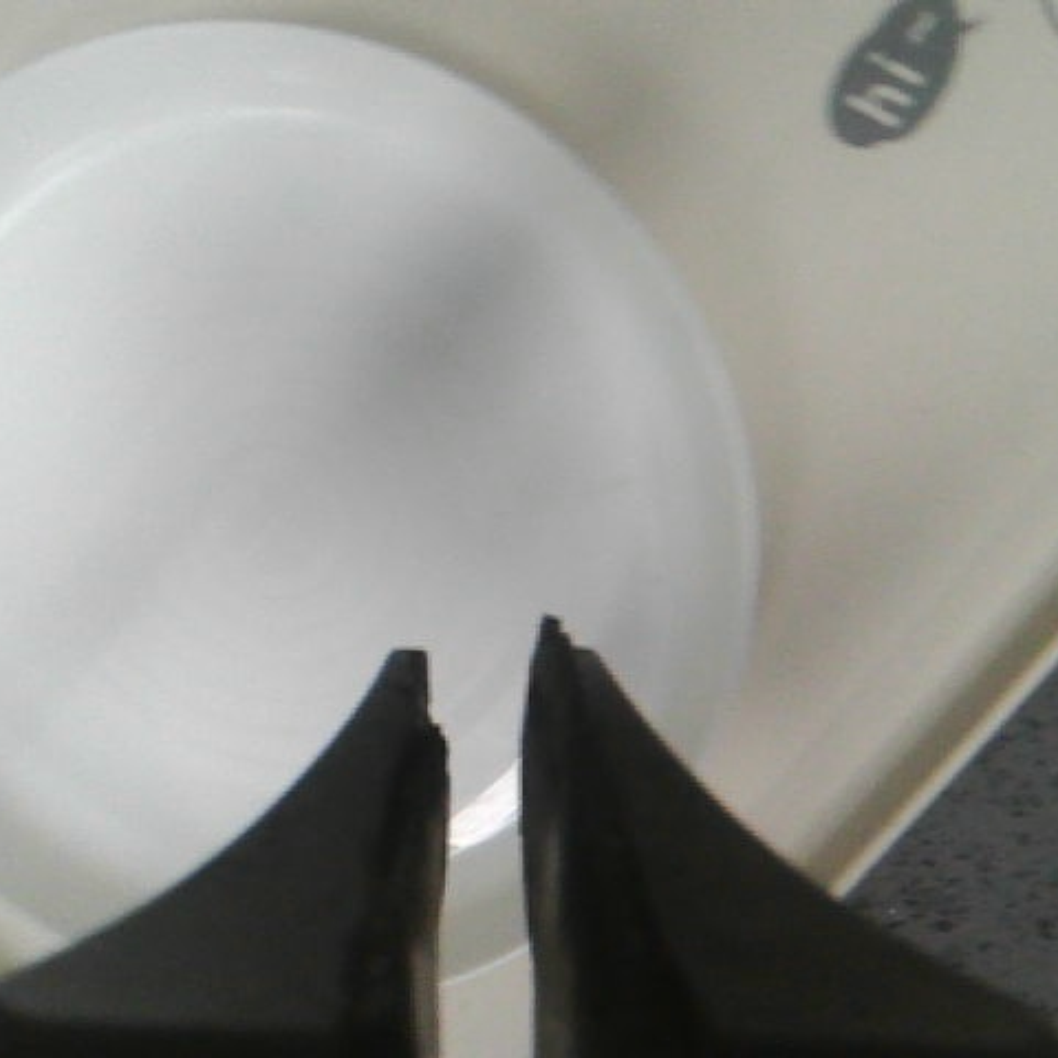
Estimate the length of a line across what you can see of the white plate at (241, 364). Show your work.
True size ≈ 18.1 cm
Edge pixels: (12, 904), (509, 110)
Size in the image = √((509 - 12)² + (904 - 110)²) = 937 px
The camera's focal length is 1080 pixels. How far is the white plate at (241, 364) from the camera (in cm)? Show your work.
Depth = focal length · true size / size in the image = 1080 · 18.1 / 937 = 20.9 cm
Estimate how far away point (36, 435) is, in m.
0.214
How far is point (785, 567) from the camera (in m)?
0.204
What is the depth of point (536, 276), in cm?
20.0
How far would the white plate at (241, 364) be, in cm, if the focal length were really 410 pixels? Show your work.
Depth = focal length · true size / size in the image = 410 · 18.1 / 937 = 7.9 cm
